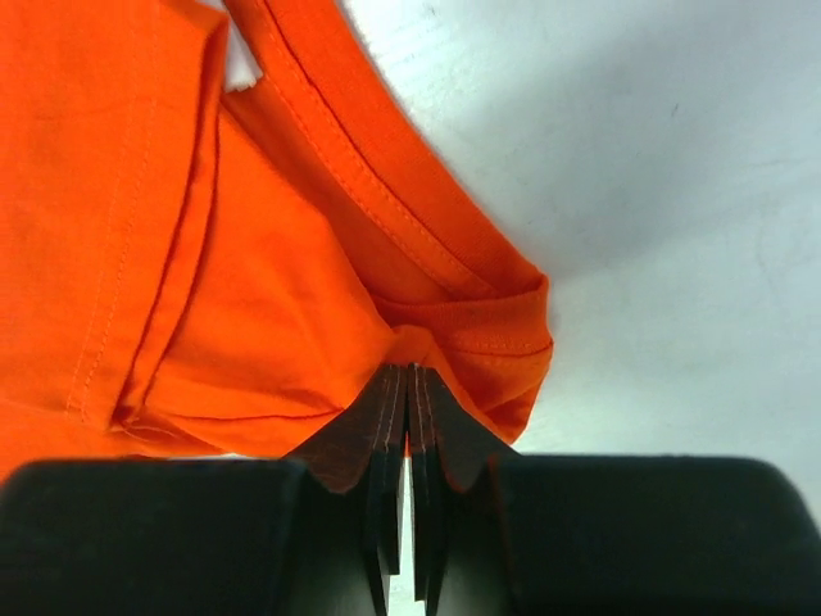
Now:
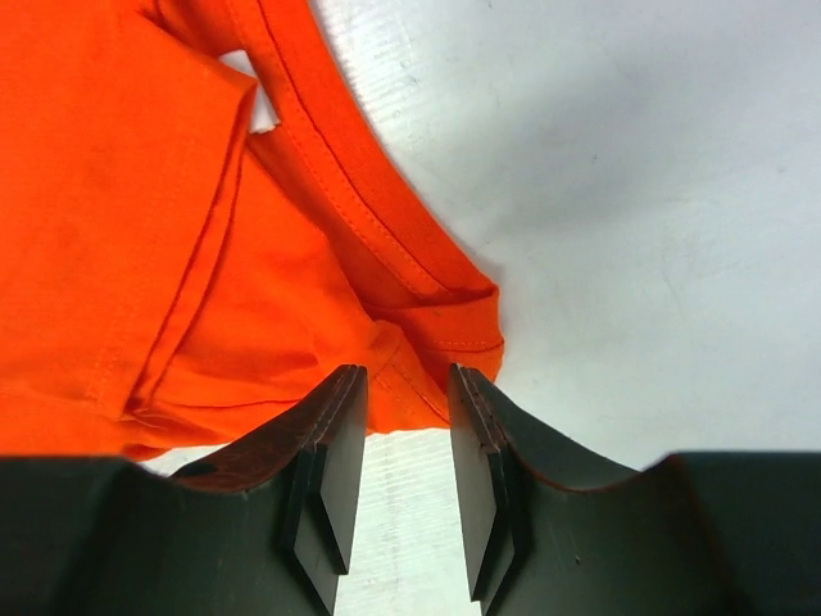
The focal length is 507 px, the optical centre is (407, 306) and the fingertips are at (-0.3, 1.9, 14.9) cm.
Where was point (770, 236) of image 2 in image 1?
out of view
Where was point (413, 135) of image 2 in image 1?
[433, 85]
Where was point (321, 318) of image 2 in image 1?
[328, 318]
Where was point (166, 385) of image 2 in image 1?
[156, 393]
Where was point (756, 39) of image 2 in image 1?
out of view
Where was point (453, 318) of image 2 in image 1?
[491, 316]
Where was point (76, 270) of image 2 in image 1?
[39, 265]
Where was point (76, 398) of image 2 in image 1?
[56, 408]
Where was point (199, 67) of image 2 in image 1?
[151, 2]
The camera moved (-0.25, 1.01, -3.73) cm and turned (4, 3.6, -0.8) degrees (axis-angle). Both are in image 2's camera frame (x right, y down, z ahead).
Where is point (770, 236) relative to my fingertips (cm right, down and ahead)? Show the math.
In image 1: out of view, so can't triangulate
Estimated depth ≈ 19.0 cm
Right of the camera ≈ 13.8 cm
Down from the camera ≈ -2.6 cm
Offset = (right, down, depth) - fingertips = (13.8, -2.6, 19.0) - (-0.3, 1.9, 14.9) = (14.1, -4.5, 4.1) cm
Would the fingertips close on that exact spot? no
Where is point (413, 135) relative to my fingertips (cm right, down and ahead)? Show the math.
In image 1: (433, 85)
Lens distortion: small
With the camera's turn undone = (433, 85) rotated by (-4, -3.6, 0.8) degrees = (404, 126)
Disparity in x = 404 - 413 = -9 px, too small to triangulate
Estimated depth ≈ 18.0 cm
Right of the camera = (x - centre x) * depth / focal length = (413 - 407) * 18.0 / 507 = 0.2 cm
Down from the camera = (y - centre y) * depth / focal length = (135 - 306) * 18.0 / 507 = -6.1 cm
Offset = (right, down, depth) - fingertips = (0.2, -6.1, 18.0) - (-0.3, 1.9, 14.9) = (0.5, -8.0, 3.1) cm
Would the fingertips close on that exact spot? no
